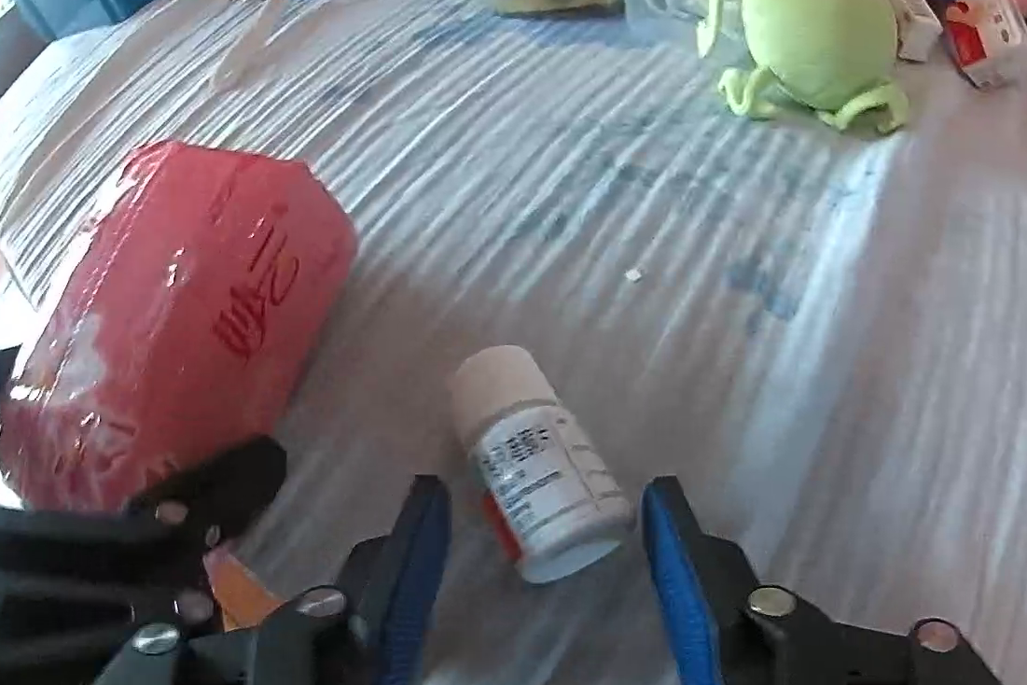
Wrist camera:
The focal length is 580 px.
How wide does the small white pill bottle at 539,461 measure? Answer: 24 millimeters
Camera-to-small white pill bottle at 539,461 range? Answer: 108 millimeters
